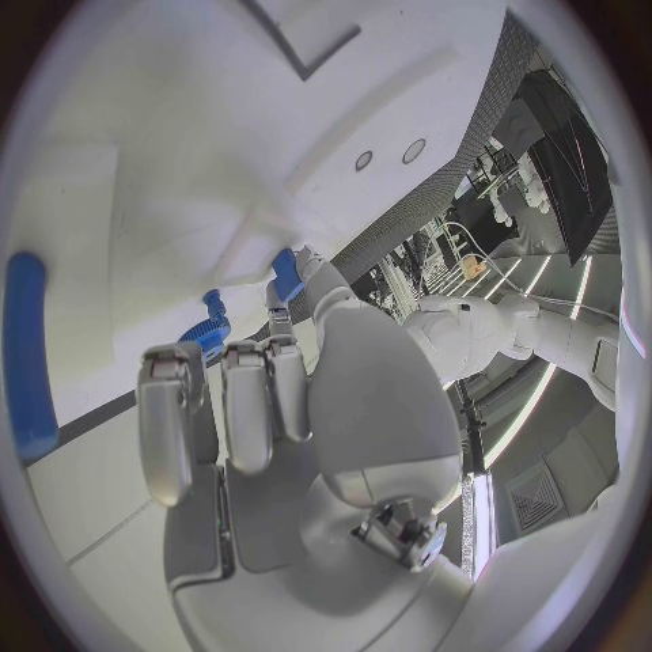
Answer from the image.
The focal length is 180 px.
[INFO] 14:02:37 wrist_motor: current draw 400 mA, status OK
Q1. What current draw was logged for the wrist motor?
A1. 400 mA

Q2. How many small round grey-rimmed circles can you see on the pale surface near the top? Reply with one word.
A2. Two

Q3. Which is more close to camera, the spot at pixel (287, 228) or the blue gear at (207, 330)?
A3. The spot at pixel (287, 228).

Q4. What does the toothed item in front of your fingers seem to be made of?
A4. It seems to be made of plastic.

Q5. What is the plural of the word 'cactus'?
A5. Cacti (or cactuses)

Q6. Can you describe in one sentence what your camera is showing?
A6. A silvery robot hand reaches over a white surface with some blue parts on it, with a room full of equipment and strips of light in the background.

